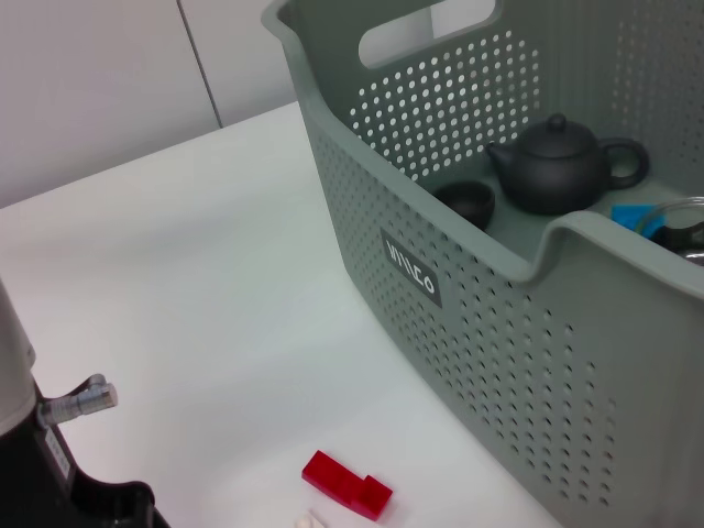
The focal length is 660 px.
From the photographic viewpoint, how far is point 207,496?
0.374m

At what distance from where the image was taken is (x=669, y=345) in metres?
0.189

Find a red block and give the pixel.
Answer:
(347,485)

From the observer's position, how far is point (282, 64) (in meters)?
0.756

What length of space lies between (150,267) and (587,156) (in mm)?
355

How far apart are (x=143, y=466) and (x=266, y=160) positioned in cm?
35.0

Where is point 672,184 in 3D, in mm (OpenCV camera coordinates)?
(233, -63, 501)

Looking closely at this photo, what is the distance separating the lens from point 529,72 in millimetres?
514

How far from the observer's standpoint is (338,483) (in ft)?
1.167

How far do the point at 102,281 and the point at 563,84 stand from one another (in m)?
0.403

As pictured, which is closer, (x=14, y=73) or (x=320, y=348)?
(x=320, y=348)

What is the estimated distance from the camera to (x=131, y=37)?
2.217 feet

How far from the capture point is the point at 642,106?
49.3 centimetres

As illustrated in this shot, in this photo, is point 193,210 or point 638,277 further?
point 193,210

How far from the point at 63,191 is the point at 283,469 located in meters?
0.447

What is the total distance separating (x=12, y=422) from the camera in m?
0.252

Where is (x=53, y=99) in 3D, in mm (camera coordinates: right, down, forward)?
(-307, -170, 677)

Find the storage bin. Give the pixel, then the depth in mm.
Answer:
[462, 330], 307 mm

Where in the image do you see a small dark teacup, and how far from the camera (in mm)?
[464,201], 510 mm

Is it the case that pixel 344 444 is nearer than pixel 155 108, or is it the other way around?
pixel 344 444

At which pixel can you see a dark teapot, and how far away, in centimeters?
(561, 164), 48.1 centimeters
